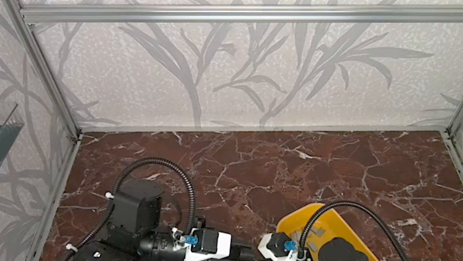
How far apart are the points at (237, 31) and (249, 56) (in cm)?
8.3
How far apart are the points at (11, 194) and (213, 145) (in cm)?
54.0
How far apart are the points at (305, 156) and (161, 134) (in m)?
0.444
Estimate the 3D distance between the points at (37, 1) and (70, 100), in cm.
30.9
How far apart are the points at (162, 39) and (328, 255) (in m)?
0.721
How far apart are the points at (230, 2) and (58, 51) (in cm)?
47.9
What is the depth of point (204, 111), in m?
1.228
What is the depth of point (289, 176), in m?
1.130
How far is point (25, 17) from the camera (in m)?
0.949
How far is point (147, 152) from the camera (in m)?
1.181
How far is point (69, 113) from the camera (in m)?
1.201
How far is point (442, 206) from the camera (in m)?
1.068
